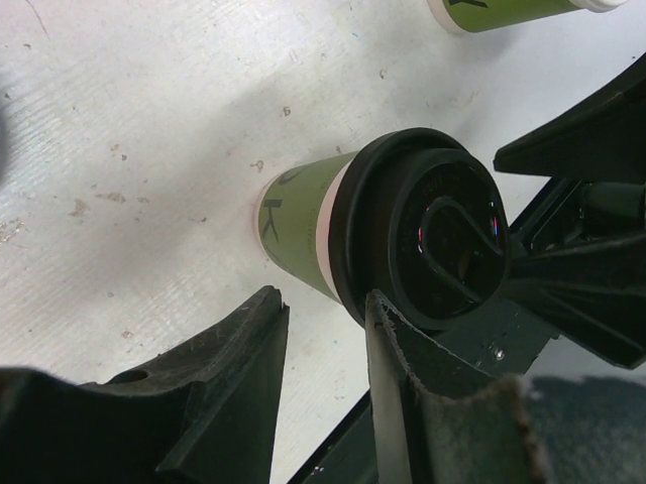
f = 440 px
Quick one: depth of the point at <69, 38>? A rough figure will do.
20 centimetres.
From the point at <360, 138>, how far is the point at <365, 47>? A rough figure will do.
6 centimetres.
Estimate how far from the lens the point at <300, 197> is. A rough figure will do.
20 centimetres.
